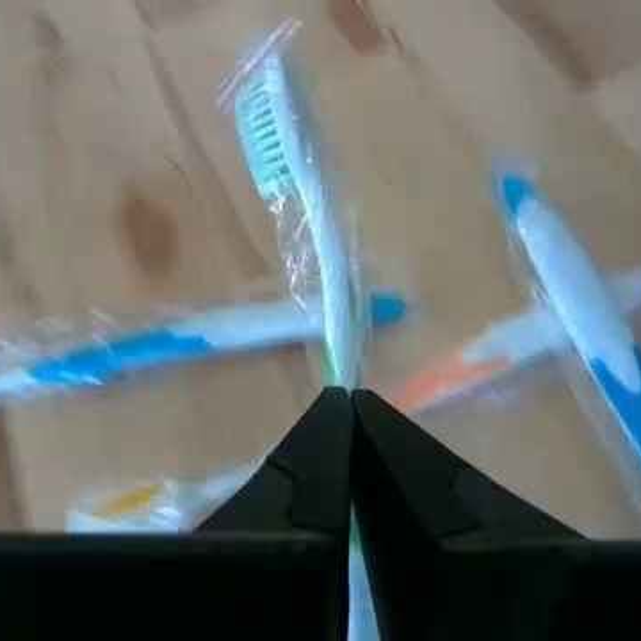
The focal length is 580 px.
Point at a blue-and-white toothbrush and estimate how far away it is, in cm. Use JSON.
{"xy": [574, 287], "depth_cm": 16.4}
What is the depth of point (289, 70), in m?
0.226
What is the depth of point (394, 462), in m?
0.075
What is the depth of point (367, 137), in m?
0.208
